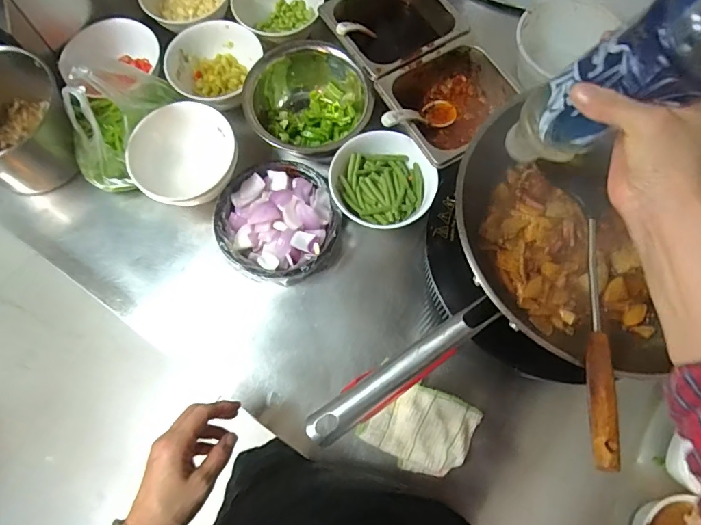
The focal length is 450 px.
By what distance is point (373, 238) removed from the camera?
64.5 cm

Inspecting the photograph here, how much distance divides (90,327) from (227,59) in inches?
48.33

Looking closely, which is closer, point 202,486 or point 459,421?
point 202,486

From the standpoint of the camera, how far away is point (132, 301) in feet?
2.106

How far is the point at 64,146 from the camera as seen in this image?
2.087 ft

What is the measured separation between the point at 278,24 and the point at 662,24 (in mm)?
636

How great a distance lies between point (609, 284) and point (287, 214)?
40.4 cm

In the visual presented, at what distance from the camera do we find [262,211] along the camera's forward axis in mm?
620

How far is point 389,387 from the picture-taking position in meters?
0.402

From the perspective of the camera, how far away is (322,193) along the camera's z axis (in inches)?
24.51

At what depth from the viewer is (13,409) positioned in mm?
1479

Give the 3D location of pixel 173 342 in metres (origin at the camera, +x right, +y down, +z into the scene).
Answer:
(-0.600, 0.273, 1.524)

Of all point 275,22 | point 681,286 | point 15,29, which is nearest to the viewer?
point 681,286

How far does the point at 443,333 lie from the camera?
41.6cm

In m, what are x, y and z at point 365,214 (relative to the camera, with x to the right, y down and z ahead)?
(0.020, -0.066, 0.613)

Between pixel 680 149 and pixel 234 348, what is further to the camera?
pixel 234 348

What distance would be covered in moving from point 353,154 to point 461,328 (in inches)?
12.38

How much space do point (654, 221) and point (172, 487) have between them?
0.448 m

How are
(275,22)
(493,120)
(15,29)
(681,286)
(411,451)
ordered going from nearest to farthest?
(681,286), (493,120), (411,451), (15,29), (275,22)

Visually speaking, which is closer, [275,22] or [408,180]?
[408,180]

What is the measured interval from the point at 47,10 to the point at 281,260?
49.5 centimetres

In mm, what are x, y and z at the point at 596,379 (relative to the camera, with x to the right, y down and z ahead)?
(212, 101, 388)

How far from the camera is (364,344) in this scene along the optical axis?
60.3 centimetres
